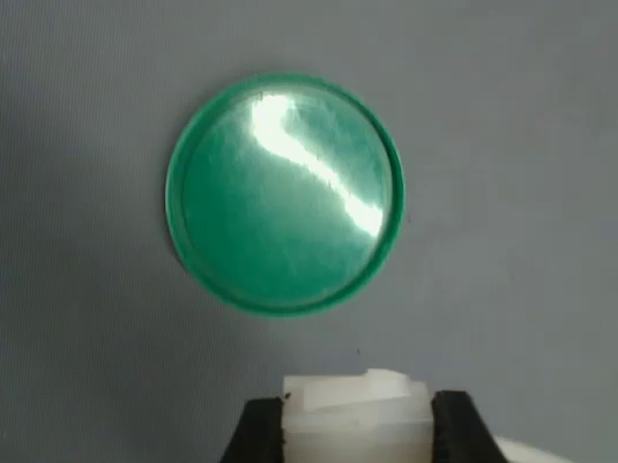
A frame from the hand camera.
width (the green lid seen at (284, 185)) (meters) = 0.087
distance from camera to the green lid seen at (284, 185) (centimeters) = 25.6
